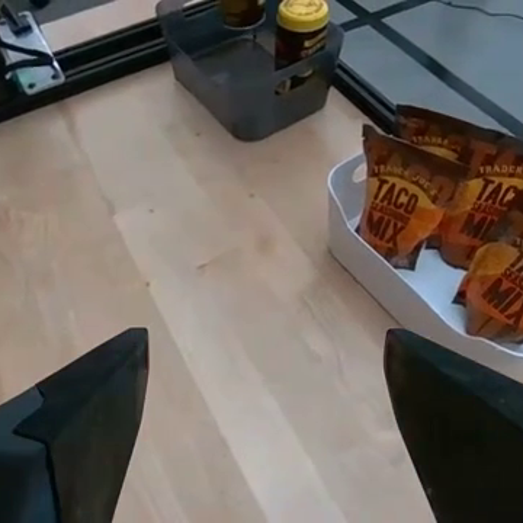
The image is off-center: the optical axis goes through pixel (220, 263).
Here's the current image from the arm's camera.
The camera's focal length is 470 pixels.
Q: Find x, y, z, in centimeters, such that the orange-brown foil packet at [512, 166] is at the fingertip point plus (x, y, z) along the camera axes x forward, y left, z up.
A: (21.6, -19.2, 8.6)
